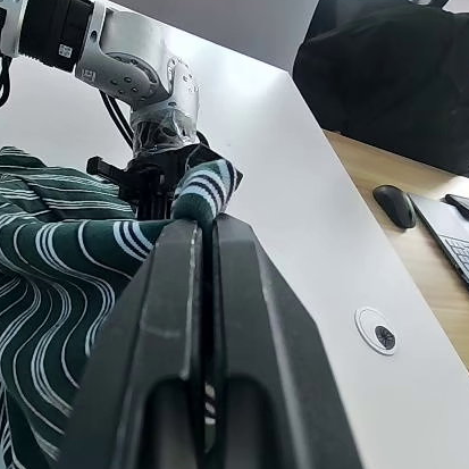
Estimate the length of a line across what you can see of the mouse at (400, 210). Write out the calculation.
Real span ≈ 10.2 cm
Opposite edges: (381, 186), (413, 226)
Span in the image = √((413 - 381)² + (226 - 186)²) = 51 px
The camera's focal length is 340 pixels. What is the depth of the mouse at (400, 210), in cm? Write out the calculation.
Distance from the camera = focal length · real span / span in the image = 340 · 10.2 / 51 = 68.0 cm
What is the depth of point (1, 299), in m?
0.249
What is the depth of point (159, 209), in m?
0.273
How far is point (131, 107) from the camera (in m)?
0.307
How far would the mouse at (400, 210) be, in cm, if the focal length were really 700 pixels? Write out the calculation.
Distance from the camera = focal length · real span / span in the image = 700 · 10.2 / 51 = 140.0 cm
